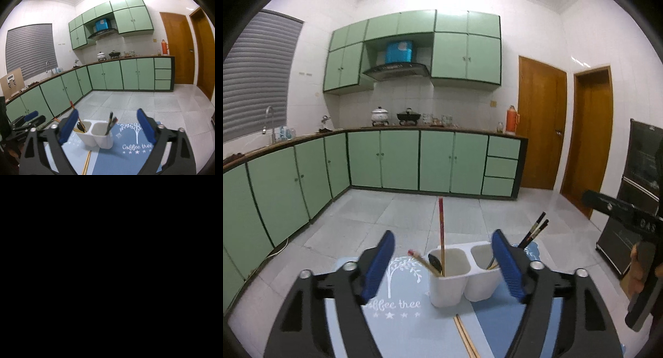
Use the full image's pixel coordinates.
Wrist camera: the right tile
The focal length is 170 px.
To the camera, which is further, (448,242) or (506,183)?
(506,183)

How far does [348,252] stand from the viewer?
101.8cm

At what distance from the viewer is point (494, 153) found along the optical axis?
1763 mm

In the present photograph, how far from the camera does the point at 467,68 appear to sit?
4.951 feet

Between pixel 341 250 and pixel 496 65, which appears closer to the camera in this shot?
pixel 341 250

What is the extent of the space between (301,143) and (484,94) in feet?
7.246

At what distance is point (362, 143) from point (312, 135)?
67.7 cm

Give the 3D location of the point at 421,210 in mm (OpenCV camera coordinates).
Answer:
(-211, 230, 1673)

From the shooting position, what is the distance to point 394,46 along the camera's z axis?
60.09 inches

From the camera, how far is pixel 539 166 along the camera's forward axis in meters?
2.330

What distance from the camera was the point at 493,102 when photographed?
203.1cm

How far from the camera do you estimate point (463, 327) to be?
0.245 metres

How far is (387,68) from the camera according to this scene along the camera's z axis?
1.524 metres

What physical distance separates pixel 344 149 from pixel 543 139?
2.766 metres

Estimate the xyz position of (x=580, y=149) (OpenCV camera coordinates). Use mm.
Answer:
(2182, -604, 1963)

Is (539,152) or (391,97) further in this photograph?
(539,152)

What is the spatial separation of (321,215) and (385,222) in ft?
2.375

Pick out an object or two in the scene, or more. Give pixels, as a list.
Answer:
- dark spoon [434, 261]
- tall red chopstick [441, 229]
